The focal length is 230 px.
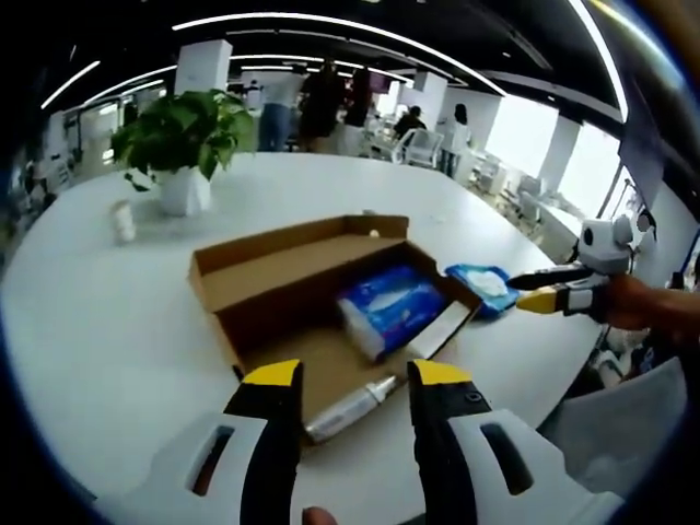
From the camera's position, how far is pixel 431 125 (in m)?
5.112

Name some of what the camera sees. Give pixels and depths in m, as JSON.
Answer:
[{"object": "blue soft pack", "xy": [392, 310], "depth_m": 0.278}, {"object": "brown cardboard shoe box", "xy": [287, 287], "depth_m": 0.238}]

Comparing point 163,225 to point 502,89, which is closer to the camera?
point 163,225

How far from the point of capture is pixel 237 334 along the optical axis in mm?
223

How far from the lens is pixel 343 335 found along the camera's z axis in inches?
11.76

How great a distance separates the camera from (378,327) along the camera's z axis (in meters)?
0.264

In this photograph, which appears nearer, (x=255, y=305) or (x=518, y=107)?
(x=255, y=305)

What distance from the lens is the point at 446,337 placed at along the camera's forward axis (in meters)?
0.250

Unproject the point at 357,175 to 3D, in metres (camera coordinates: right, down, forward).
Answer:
(-0.004, -0.326, 0.837)

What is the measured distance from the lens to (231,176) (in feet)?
2.124

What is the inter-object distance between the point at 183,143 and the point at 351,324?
0.450 metres

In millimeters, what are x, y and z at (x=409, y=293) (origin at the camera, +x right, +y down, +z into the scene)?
(69, 43, 303)

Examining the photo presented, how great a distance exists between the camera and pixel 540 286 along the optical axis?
24.4 cm

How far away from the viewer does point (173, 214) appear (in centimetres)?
42.5

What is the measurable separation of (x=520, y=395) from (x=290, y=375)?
0.365 meters

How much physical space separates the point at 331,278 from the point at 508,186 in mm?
5024

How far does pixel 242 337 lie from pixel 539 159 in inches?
219.61

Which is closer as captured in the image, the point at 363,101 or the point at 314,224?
the point at 314,224
